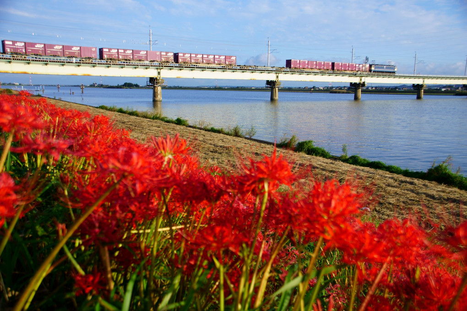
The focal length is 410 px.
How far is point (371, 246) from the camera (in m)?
0.810
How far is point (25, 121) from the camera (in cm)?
81.1
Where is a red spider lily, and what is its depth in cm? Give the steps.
Pixel: (323, 212)
Endpoints: (290, 226), (360, 195)
Span in the image = sqrt((360 - 290)^2 + (226 - 195)^2) = 77 px
Real span ≈ 15.0 cm
Distance from the camera = focal length * real span / span in the image = 410 * 15.0 / 77 = 79.9 cm
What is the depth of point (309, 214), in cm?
80.3
